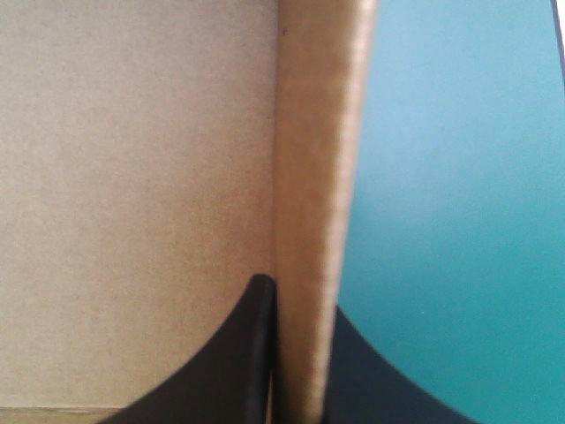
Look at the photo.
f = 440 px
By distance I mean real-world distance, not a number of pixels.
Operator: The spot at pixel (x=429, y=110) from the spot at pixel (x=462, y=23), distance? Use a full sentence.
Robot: A string stretched from the spot at pixel (x=429, y=110) to the spot at pixel (x=462, y=23) would measure 1.3 in.
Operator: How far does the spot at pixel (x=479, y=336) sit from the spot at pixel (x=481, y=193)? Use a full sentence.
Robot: Measured point to point, the spot at pixel (x=481, y=193) and the spot at pixel (x=479, y=336) are 2.4 in apart.
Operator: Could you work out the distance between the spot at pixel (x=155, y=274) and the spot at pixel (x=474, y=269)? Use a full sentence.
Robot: distance from the spot at pixel (x=155, y=274) to the spot at pixel (x=474, y=269) is roughly 5.0 in
